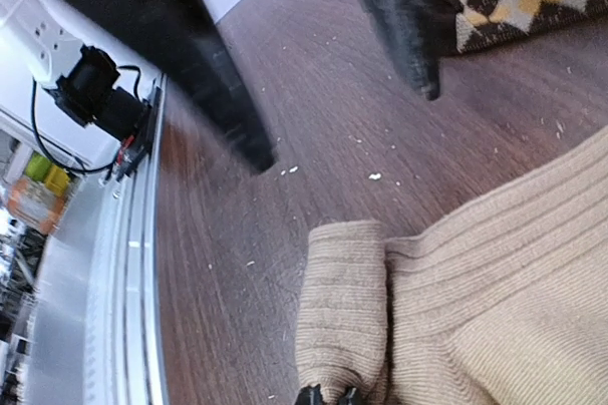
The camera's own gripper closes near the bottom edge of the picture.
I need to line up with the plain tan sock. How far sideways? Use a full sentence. Centering the tool tip on the plain tan sock calls for a sideways translation of 5 cm right.
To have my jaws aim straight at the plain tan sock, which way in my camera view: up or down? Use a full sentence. As shown by the wrist cam, the gripper reaches the plain tan sock in aim by moving up.
